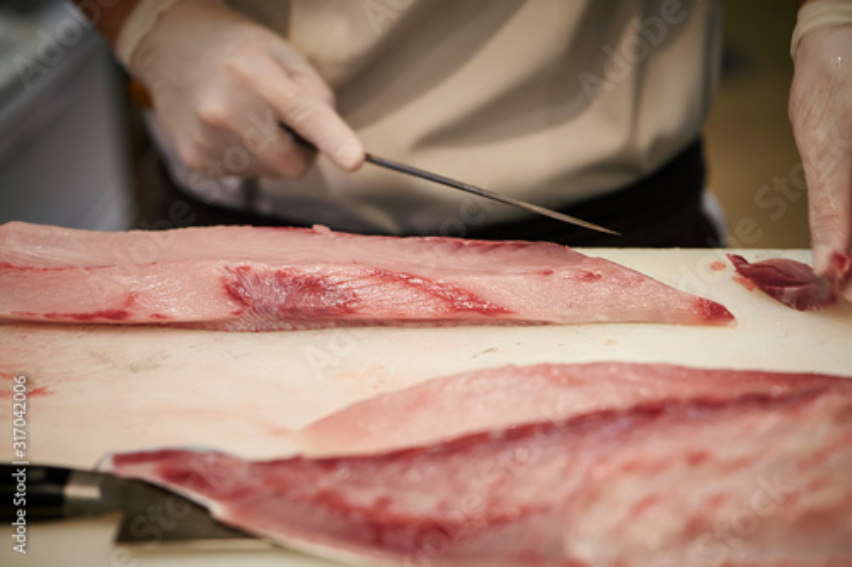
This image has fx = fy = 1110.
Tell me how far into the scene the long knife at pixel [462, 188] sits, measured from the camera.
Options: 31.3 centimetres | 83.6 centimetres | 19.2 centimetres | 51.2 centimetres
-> 83.6 centimetres
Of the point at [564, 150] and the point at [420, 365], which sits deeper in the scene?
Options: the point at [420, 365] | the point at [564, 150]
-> the point at [564, 150]
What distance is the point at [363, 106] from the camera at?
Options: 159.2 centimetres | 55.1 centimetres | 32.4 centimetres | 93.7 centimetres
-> 93.7 centimetres
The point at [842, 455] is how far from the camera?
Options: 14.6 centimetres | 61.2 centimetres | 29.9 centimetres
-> 61.2 centimetres
